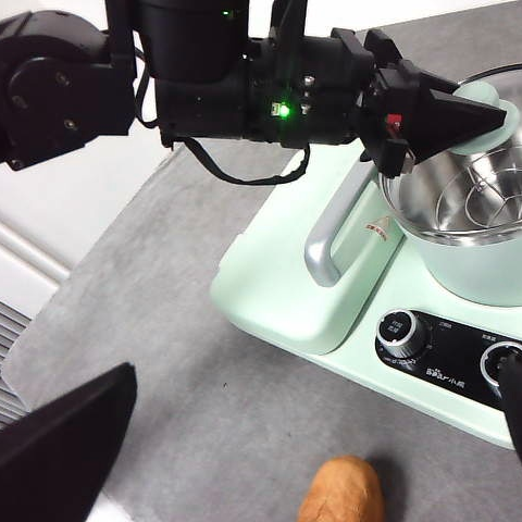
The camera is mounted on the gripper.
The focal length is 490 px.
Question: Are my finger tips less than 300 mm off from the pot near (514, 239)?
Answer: Yes.

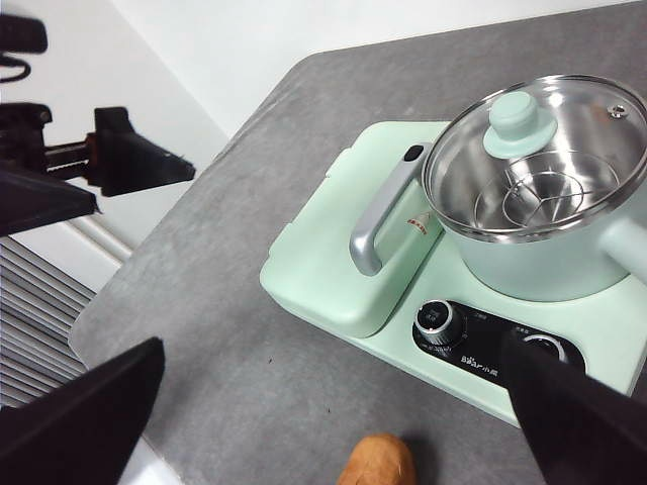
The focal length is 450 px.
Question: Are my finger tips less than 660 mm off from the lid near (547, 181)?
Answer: Yes.

